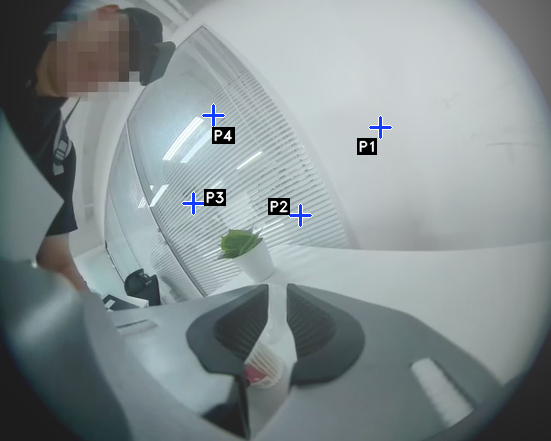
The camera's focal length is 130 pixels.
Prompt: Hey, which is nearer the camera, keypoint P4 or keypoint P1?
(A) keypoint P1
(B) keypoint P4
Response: A

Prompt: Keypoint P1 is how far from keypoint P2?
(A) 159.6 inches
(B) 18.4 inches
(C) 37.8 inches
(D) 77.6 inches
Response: B

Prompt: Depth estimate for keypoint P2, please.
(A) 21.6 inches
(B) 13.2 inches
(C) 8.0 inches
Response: A

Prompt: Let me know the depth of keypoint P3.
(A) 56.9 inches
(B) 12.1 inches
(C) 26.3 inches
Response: C

